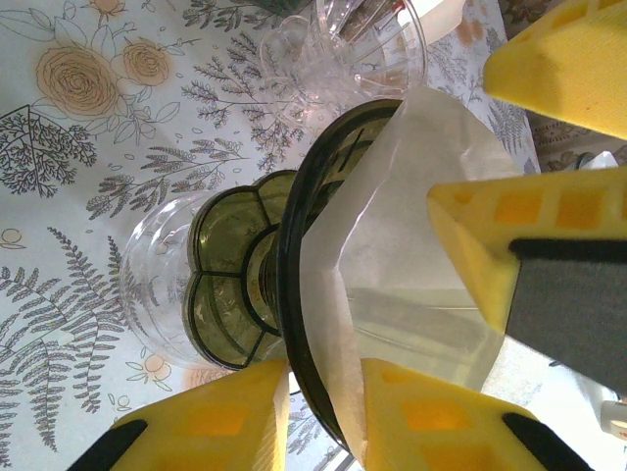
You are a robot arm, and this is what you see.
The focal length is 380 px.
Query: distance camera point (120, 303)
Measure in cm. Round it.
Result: Its depth is about 22 centimeters.
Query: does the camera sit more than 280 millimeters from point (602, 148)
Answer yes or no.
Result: yes
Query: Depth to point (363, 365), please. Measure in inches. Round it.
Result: 3 inches.
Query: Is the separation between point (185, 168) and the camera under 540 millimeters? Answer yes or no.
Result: yes
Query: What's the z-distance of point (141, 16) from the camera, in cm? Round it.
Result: It's roughly 23 centimeters from the lens.
